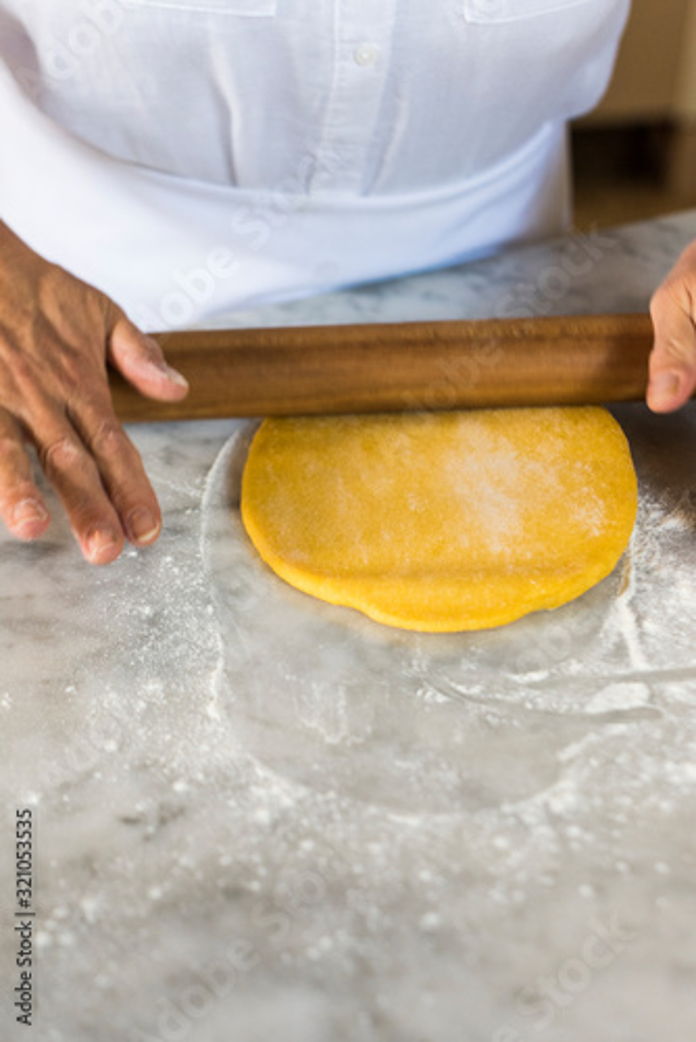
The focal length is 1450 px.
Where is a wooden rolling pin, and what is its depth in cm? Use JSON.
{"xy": [401, 365], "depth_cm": 79.2}
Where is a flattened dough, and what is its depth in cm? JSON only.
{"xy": [442, 509], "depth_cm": 75.4}
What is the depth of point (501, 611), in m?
0.71
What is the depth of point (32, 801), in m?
0.66
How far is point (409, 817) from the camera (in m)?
0.65
